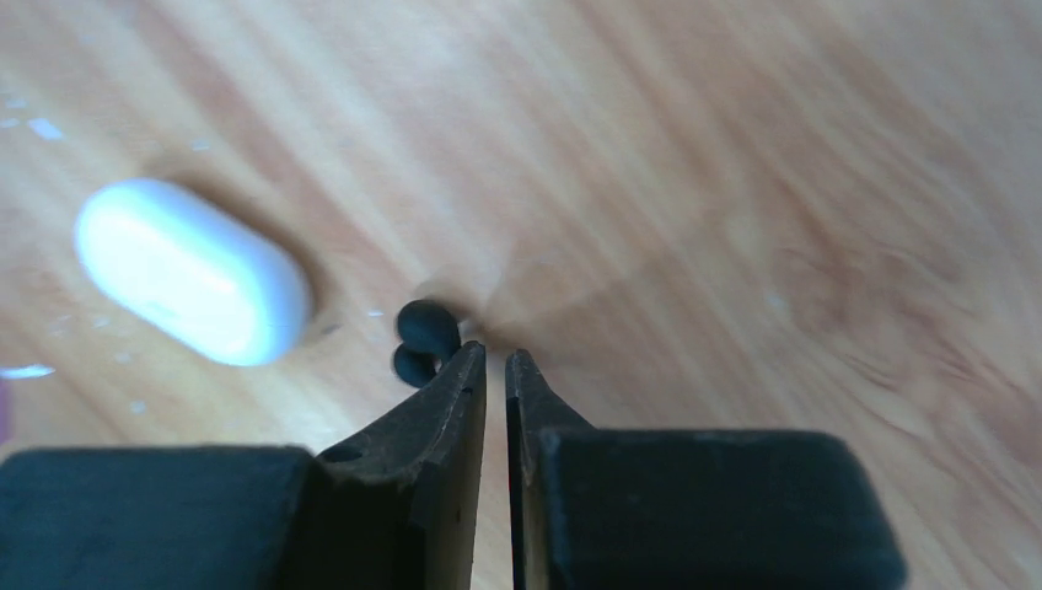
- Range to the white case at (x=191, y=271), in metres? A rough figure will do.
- Looks like 0.14 metres.
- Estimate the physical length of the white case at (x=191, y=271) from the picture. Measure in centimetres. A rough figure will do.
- Best guess, 7 centimetres.
